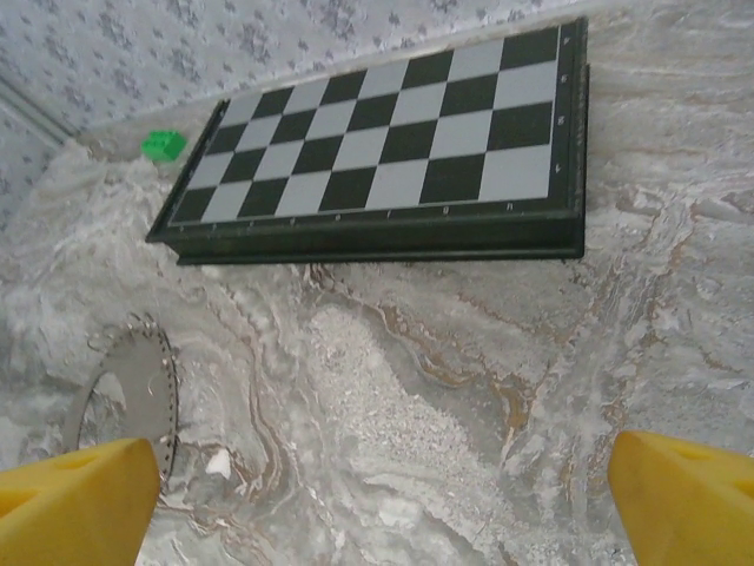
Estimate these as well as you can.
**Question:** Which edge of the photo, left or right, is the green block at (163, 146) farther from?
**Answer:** right

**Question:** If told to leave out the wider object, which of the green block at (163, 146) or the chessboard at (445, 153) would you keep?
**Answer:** the green block

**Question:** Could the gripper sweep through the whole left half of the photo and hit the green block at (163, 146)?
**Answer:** yes

